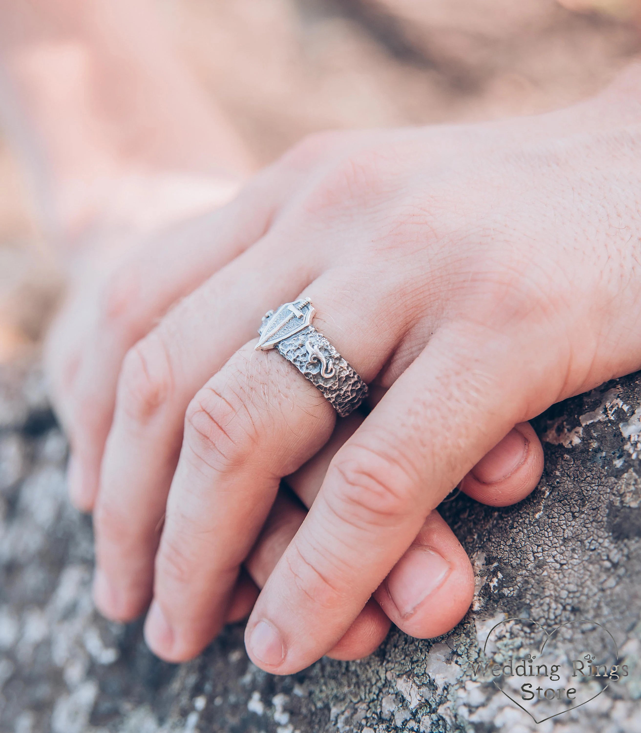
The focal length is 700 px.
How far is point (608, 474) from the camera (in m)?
0.103
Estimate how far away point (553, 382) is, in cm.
10.1
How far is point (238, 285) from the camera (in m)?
0.131
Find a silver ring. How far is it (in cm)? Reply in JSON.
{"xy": [311, 355], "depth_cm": 11.2}
